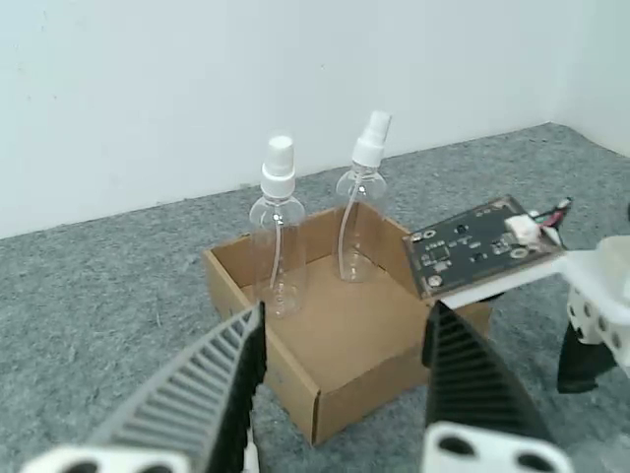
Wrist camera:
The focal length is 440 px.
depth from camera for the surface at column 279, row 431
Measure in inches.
Somewhere near 10.5 in.
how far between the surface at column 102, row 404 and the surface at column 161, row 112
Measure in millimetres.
Around 270 mm.
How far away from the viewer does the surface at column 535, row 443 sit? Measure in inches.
It's roughly 2.9 in from the lens.
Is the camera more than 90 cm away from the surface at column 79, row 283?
No.
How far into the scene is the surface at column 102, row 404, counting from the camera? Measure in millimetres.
Close to 277 mm.
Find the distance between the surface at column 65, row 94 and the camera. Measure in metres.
Its depth is about 0.382 m.
